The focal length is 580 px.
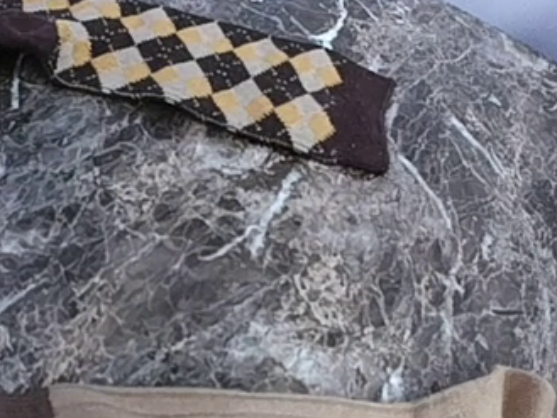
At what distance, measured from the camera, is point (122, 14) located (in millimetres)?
274

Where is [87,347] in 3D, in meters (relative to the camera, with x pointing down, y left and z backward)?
(0.042, 0.059, -0.168)

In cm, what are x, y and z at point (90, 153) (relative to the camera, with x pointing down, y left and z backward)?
(-2.3, 7.3, -21.9)

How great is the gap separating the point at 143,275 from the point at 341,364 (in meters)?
0.073

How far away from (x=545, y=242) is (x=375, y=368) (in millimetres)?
120

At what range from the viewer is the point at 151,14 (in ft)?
0.919

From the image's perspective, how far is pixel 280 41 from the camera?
11.34 inches

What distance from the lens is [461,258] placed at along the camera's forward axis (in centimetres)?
23.4

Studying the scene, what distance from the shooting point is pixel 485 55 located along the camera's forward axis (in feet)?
1.158

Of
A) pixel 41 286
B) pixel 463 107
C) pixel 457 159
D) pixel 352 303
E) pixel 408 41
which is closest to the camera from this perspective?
pixel 41 286

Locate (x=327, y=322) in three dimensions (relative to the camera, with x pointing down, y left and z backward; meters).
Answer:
(0.039, -0.017, -0.197)

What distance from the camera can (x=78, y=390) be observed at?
157mm

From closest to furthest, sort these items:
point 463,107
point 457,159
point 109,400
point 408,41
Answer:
point 109,400 < point 457,159 < point 463,107 < point 408,41

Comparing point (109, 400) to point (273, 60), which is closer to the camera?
point (109, 400)

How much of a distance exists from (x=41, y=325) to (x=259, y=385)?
0.235 feet

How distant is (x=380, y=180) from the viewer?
24.9cm

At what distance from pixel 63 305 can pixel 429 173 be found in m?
0.169

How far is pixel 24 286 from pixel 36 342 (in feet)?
0.069

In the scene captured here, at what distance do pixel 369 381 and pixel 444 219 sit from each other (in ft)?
0.290

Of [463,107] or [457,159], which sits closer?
[457,159]

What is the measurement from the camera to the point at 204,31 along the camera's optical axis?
280 mm

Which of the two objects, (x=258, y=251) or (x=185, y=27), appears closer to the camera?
(x=258, y=251)

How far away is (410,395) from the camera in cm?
18.7
